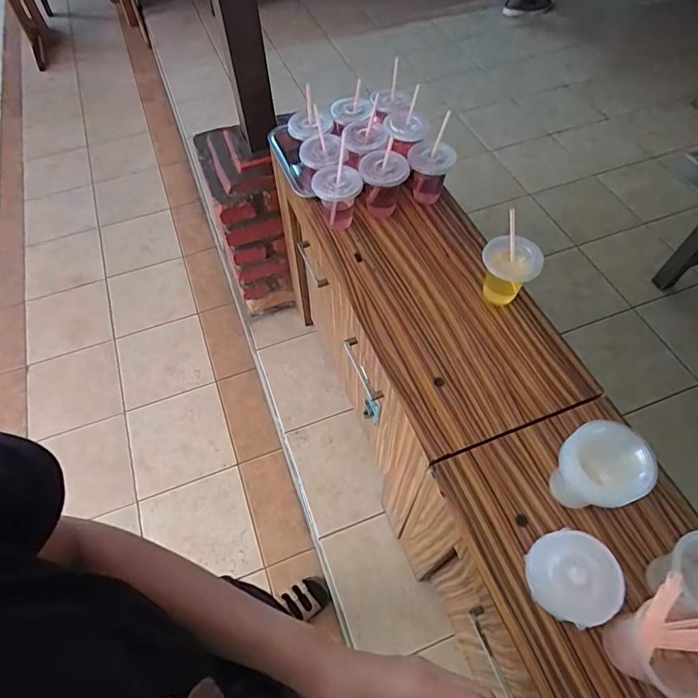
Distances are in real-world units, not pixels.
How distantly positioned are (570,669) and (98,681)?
0.539 metres

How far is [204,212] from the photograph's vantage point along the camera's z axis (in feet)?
5.899

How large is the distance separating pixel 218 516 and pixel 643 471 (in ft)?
3.571

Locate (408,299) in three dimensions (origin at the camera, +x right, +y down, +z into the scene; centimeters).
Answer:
(10.2, -8.6, 80.4)

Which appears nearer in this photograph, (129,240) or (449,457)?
(449,457)

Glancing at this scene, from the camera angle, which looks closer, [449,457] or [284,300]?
[449,457]

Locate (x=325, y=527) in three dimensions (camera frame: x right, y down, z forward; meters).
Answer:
(-0.061, 0.450, 1.175)

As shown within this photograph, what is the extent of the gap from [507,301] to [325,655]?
0.611 m

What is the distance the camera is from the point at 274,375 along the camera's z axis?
1.392m

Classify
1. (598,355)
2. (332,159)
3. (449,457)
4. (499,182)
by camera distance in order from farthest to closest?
(499,182) > (598,355) > (332,159) > (449,457)

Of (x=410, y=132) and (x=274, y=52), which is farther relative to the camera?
(x=274, y=52)

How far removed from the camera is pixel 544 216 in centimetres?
170.4

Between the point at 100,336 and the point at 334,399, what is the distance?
2.690 feet

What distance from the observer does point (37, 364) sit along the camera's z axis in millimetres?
1469

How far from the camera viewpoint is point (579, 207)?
1735 mm

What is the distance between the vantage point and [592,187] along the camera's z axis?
1.771m

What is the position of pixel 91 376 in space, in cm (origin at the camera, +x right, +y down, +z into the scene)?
(-83.4, 8.9, 148.5)

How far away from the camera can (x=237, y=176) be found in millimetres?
1108

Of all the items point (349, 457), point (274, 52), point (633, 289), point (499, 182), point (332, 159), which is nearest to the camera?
point (332, 159)

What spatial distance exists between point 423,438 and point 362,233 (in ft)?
1.369

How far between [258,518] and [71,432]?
62.1 centimetres

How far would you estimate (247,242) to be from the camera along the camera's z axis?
1.222m

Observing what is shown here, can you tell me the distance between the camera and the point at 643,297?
1566mm
